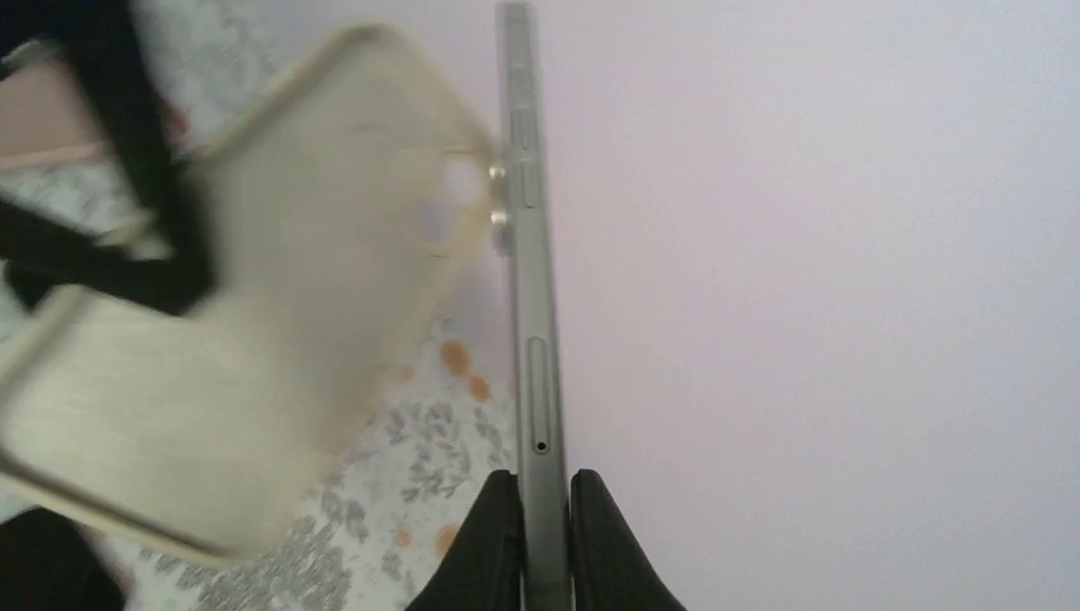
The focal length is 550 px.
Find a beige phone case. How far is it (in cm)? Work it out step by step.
Pixel: (181, 420)
Edge pixels: (77, 520), (443, 84)
Apparent span = sqrt((443 - 77)^2 + (520 - 84)^2) = 569 px
Real span: about 15.9 cm
Distance = focal length * real span / apparent span = 550 * 15.9 / 569 = 15.4 cm
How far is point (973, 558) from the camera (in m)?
0.437
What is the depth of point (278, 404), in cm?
16.3
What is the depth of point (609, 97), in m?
0.439
